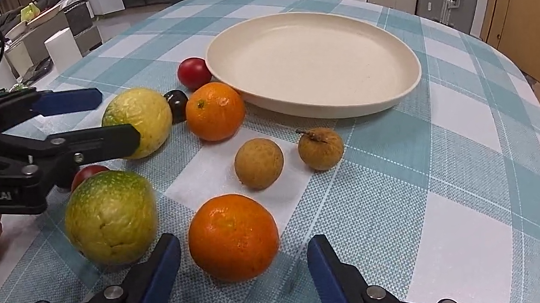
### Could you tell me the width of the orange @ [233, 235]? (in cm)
Something like 3.8 cm.

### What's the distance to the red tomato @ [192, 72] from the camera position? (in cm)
The depth is 21.5 cm.

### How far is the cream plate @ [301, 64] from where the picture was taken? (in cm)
It's about 23.4 cm away.

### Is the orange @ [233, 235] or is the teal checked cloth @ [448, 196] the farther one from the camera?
It would be the teal checked cloth.

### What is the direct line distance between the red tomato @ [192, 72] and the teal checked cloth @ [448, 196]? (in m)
Around 0.218 m, point to point.

